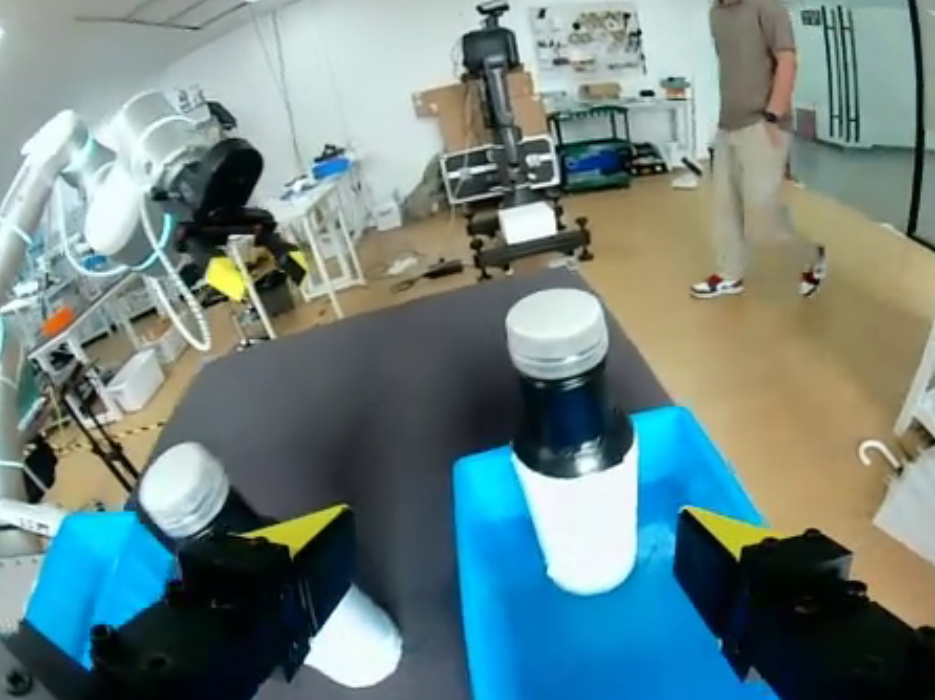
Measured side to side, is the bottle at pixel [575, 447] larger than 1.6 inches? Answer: yes
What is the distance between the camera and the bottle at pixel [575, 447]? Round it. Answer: approximately 8 inches
